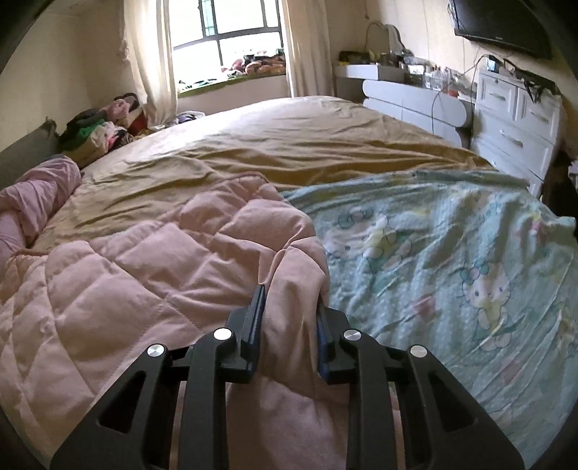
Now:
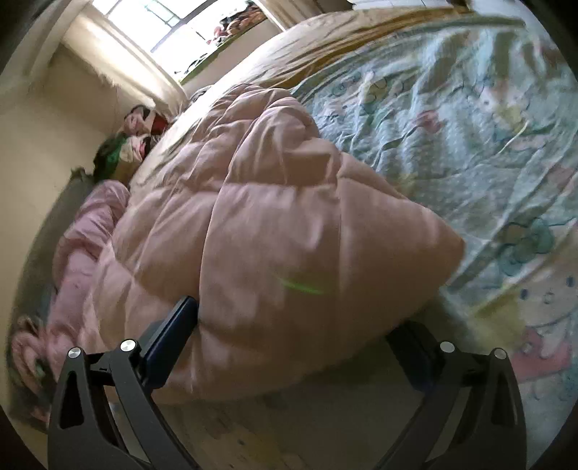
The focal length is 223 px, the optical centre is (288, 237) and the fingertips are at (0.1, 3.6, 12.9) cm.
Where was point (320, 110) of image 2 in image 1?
[321, 239]
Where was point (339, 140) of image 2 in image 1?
[337, 295]
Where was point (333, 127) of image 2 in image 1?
[334, 272]
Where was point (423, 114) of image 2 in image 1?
[424, 299]
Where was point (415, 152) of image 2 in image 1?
[409, 343]
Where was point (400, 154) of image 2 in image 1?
[395, 340]
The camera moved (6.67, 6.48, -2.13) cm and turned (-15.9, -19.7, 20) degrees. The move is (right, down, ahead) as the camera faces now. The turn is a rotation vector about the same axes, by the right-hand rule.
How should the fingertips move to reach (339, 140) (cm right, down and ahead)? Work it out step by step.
Same point in image 1: (337, 295)
Lens distortion: small
With the camera's turn undone = (337, 295) rotated by (15.9, 19.7, -20) degrees = (433, 199)
Shift in x = 433 - 339 = 94 px
Pixels from centre = 433 - 288 = 145 px
Depth = (focal length * move right - pixels from centre * move ahead) / shift = (223 * 6.67 - 145 * (-2.13)) / 94 = (1487.41 - (-308.85)) / 94 = 1796.26 / 94 = 19.1 cm
Right of the camera: about 4.8 cm
Down from the camera: about -9.1 cm
From the fingertips = (right, down, depth) - fingertips = (4.8, -9.1, 19.1) - (0.1, 3.6, 12.9) = (4.7, -12.7, 6.2) cm
Between the fingers? no
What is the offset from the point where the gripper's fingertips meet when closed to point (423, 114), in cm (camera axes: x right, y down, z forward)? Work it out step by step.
Same point in image 1: (424, 299)
Lens distortion: significant, but it mostly cancels in the depth
With the camera's turn undone = (424, 299) rotated by (15.9, 19.7, -20) degrees = (568, 163)
Shift in x = 568 - 423 = 145 px
Pixels from centre = 568 - 288 = 280 px
Depth = (focal length * move right - pixels from centre * move ahead) / shift = (223 * 6.67 - 280 * (-2.13)) / 145 = (1487.41 - (-596.4)) / 145 = 2083.81 / 145 = 14.4 cm
Right of the camera: about 11.7 cm
Down from the camera: about -10.6 cm
From the fingertips = (right, down, depth) - fingertips = (11.7, -10.6, 14.4) - (0.1, 3.6, 12.9) = (11.6, -14.2, 1.5) cm
Between the fingers? no
